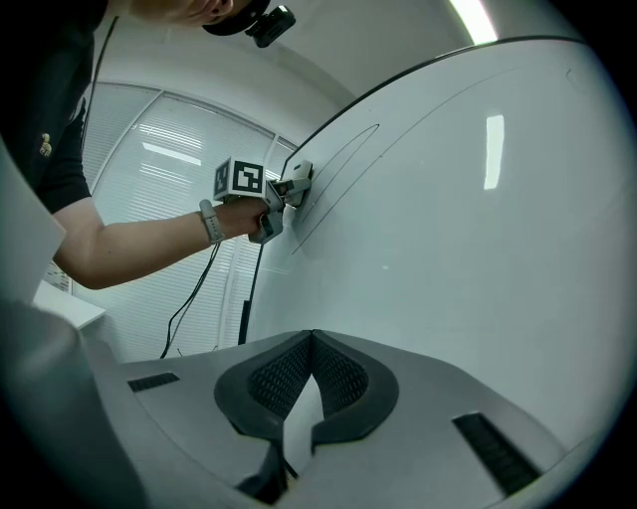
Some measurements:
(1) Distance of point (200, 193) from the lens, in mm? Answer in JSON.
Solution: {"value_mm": 801}
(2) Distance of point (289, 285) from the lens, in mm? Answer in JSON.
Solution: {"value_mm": 316}
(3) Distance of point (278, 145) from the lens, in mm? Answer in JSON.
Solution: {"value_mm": 1133}
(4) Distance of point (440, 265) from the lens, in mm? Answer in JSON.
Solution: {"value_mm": 122}
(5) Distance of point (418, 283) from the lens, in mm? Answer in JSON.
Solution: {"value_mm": 135}
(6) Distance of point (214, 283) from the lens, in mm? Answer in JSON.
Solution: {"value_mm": 831}
